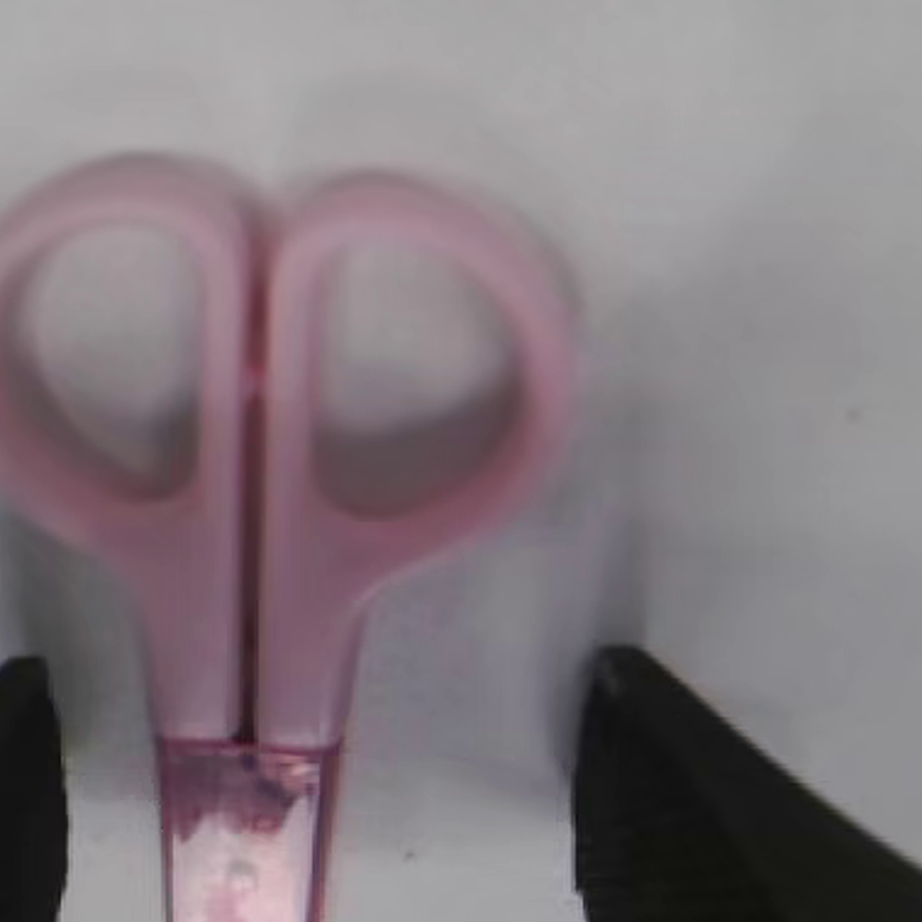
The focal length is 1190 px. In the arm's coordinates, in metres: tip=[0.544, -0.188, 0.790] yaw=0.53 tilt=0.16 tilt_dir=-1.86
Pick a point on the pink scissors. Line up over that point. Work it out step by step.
Pink scissors: pixel (259, 559)
Spot straight below the gripper: (313, 689)
Error right in the picture ≈ -0.005 m
Error up in the picture ≈ 0.016 m
Picture right, in the arm's axes = (cos(yaw), sin(yaw)) = (cos(0.53), sin(0.53)) = (0.863, 0.506)
Picture up, in the arm's axes = (-sin(yaw), cos(yaw)) = (-0.506, 0.863)
Move = error right × picture right + error up × picture up = -0.005 × (0.863, 0.506) + 0.016 × (-0.506, 0.863) = (-0.012, 0.011) m
Goal = tip + move = (0.544, -0.188) + (-0.012, 0.011) = (0.532, -0.177) m
Length of the move = √((-0.012)² + 0.011²) = 0.016 m
Already lined up (within 0.02 m)? 0.016 < 0.02, so yes
